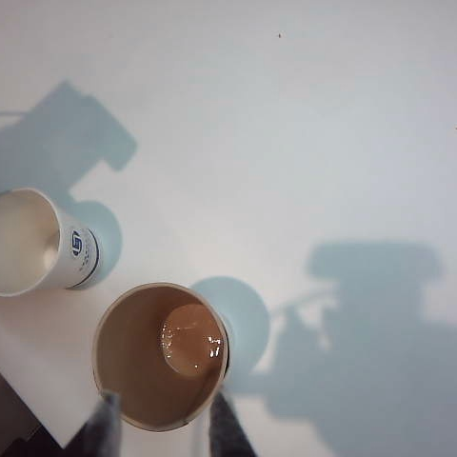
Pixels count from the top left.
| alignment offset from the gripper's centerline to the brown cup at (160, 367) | left 1.1 inches, down 6.3 inches |
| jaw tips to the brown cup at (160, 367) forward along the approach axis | 5.7 inches |
